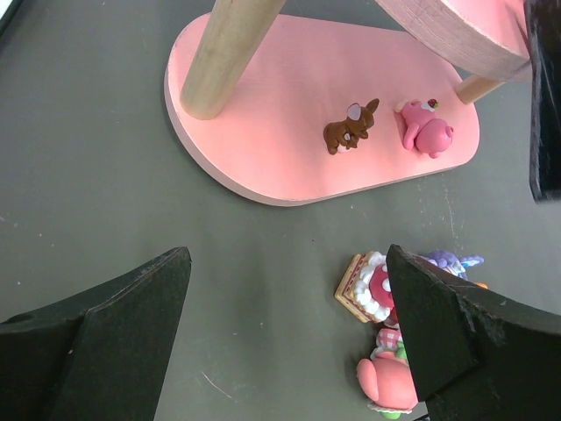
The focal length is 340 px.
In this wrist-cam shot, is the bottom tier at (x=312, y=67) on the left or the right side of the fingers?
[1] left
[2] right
2
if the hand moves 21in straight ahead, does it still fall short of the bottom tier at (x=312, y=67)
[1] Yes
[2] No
2
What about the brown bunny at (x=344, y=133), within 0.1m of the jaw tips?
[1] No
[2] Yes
1
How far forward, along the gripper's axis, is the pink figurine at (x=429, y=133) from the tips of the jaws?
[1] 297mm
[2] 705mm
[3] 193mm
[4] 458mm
3
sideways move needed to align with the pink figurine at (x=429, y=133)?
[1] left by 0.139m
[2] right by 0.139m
2
